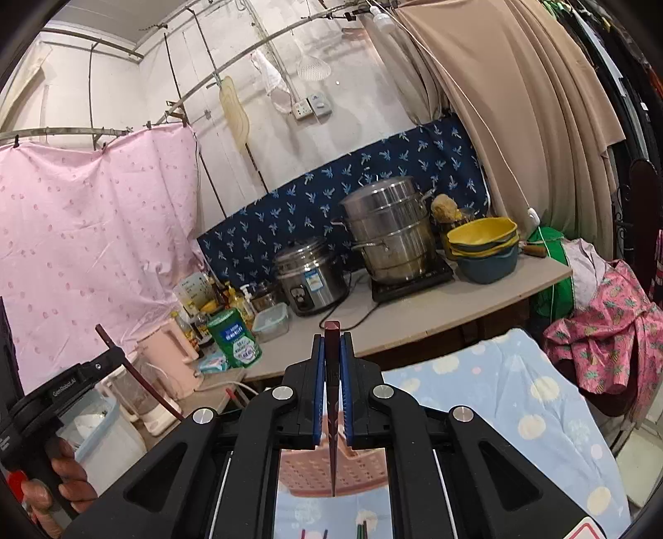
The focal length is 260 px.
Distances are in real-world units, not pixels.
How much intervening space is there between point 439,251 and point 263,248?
81.7 cm

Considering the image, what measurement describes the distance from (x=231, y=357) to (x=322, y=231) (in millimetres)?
675

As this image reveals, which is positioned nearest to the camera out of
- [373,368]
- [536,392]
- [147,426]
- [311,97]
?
[373,368]

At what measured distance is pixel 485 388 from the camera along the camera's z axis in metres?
0.381

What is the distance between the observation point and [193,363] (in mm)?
750

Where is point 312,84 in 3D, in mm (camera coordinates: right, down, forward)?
(-96, -931, 1044)

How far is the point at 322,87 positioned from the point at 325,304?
1041 millimetres

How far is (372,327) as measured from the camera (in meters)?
0.729

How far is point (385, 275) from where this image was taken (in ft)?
2.724

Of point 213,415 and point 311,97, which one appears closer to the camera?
point 213,415

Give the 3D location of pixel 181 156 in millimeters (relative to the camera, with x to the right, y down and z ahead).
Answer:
(-792, -604, 1095)

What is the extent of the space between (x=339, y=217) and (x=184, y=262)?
804 millimetres

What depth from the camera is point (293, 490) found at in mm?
305

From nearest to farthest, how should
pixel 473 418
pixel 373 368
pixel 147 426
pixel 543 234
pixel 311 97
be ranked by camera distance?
pixel 473 418 < pixel 373 368 < pixel 147 426 < pixel 543 234 < pixel 311 97

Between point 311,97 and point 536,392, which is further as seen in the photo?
point 311,97

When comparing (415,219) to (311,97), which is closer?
(415,219)

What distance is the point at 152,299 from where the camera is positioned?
88.8 cm

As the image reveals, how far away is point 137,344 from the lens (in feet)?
2.039

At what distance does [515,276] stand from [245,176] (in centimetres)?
127.1

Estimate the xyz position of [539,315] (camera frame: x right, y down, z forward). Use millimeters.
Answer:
(727, 153, 667)

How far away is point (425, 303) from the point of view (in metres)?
0.728

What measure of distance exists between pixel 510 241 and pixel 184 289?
1328mm

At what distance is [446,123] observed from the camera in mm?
910
